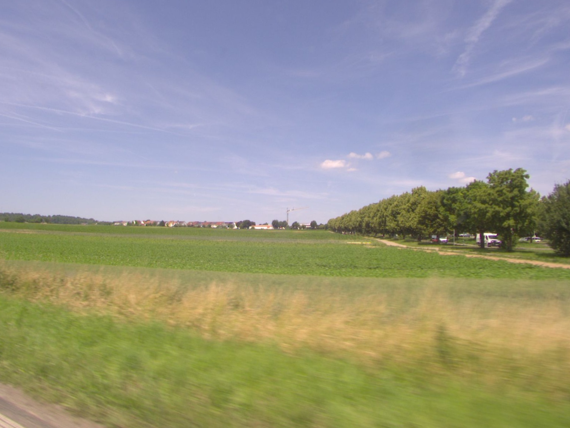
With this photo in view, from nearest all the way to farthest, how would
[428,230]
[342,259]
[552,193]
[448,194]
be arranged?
[342,259] < [552,193] < [448,194] < [428,230]

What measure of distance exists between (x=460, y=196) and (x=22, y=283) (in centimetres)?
5409

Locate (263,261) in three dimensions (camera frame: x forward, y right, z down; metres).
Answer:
(31.63, -1.89, 3.90)

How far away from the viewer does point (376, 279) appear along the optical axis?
1830 centimetres

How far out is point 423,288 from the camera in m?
14.2

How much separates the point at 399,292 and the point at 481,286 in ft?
13.0

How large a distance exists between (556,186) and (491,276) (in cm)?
2361

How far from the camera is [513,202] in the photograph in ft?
145

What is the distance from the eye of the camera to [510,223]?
4262cm

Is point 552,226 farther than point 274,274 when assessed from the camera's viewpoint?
Yes

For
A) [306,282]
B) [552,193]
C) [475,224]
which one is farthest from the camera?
[475,224]

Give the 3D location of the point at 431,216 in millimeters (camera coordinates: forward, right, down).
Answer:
(68352, 26027, 495)

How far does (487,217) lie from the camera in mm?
44137

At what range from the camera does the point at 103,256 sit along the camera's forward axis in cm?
3332

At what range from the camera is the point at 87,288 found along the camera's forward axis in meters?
8.12

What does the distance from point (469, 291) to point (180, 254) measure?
29.9 metres

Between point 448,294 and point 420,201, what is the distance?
71.9 metres

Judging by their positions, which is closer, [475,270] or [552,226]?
[475,270]

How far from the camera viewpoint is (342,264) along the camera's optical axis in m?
28.5

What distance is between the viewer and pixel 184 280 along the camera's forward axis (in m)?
15.7

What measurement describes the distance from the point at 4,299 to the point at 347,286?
444 inches

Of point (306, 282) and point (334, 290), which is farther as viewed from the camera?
point (306, 282)

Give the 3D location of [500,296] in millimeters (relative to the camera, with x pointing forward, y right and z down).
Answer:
(13162, 7285, 2696)
